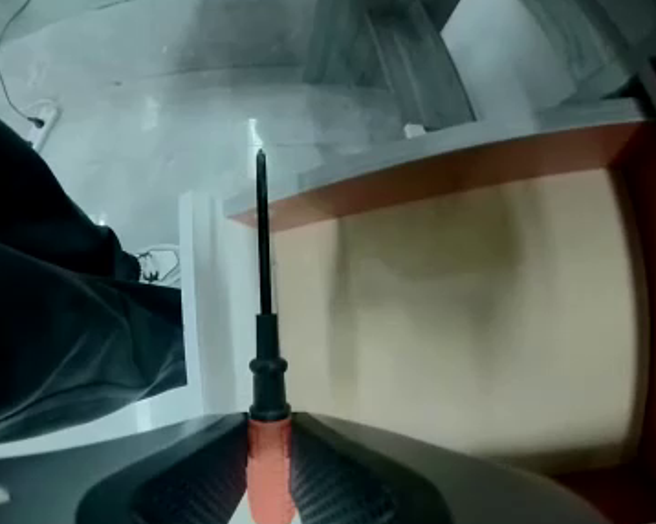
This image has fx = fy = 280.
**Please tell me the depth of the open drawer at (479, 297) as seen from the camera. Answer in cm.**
15

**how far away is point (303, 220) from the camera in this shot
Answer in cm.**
18

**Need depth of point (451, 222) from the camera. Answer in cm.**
16

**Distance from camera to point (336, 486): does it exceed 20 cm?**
Nope

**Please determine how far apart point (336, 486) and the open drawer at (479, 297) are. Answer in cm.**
13

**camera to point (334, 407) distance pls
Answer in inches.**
7

